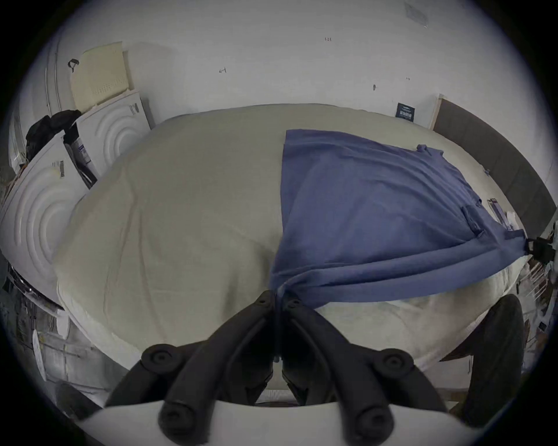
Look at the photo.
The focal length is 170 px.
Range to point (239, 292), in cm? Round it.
About 17 cm

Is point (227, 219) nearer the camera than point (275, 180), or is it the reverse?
Point (227, 219)

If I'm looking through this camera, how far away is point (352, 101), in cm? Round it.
About 82 cm

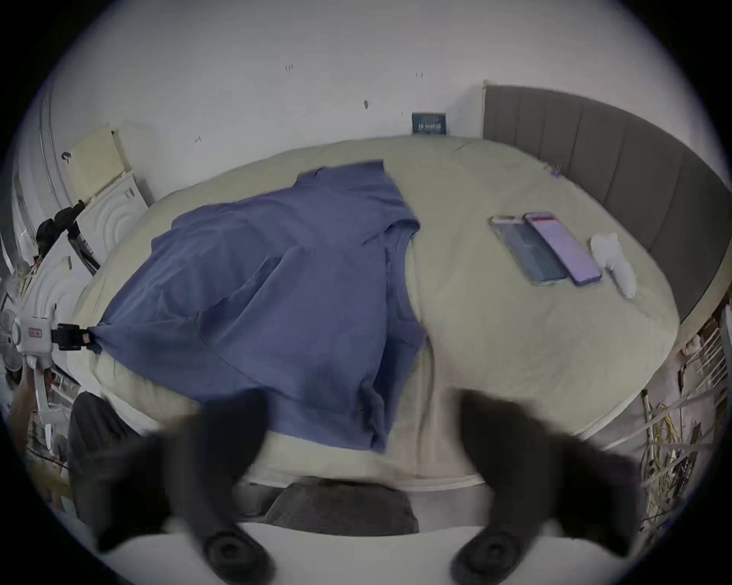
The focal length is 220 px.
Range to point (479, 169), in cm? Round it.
About 44 cm

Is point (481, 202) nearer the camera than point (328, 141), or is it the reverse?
Point (481, 202)

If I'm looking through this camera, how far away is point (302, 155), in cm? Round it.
About 75 cm

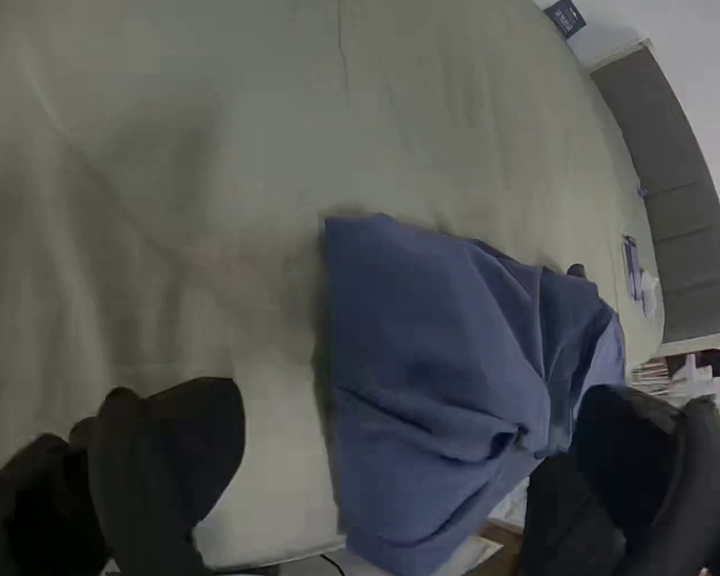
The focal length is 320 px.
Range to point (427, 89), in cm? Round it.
About 21 cm

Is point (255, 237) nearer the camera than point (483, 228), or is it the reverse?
Point (255, 237)

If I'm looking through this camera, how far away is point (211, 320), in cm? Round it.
About 12 cm

